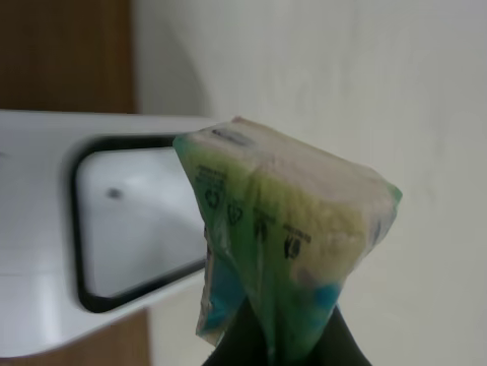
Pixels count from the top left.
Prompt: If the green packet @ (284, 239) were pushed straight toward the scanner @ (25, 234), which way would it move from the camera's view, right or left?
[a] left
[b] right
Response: a

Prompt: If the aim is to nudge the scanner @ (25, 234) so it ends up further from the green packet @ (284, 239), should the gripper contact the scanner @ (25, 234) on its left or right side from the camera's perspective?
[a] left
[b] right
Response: b

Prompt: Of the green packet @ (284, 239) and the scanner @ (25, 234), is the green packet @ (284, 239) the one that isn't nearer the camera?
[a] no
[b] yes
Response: a

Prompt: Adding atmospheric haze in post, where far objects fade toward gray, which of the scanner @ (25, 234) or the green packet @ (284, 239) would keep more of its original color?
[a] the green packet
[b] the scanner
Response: a

